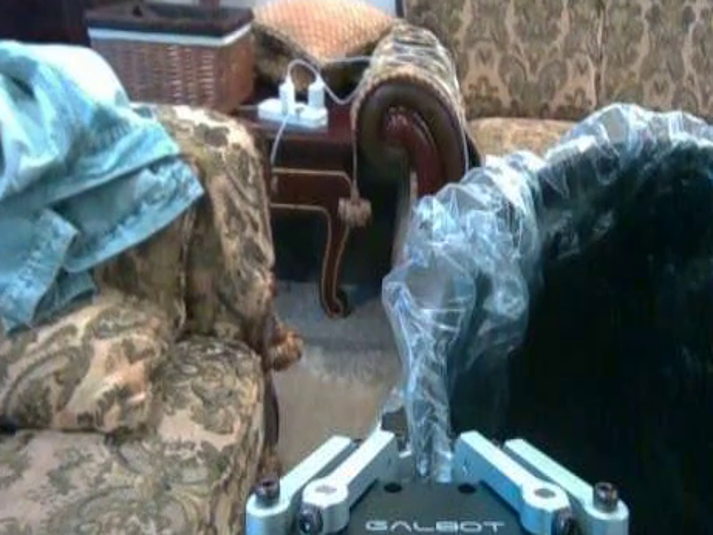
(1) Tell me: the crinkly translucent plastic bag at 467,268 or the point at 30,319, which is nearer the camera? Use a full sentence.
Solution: Between the point at 30,319 and the crinkly translucent plastic bag at 467,268, the nearer to the camera turns out to be the crinkly translucent plastic bag at 467,268.
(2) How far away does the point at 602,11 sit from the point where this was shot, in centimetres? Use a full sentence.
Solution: The range from the camera to the point at 602,11 is 180.4 cm.
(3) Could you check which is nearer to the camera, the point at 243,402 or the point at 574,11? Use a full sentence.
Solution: Looking at the point at 243,402 and the point at 574,11, the camera sits closer to the point at 243,402.
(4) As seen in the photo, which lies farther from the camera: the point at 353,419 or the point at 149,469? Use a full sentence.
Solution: Looking at the point at 353,419 and the point at 149,469, the one further back is the point at 353,419.
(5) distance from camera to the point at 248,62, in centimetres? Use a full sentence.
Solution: Relative to the camera, the point at 248,62 sits at a depth of 168.6 cm.
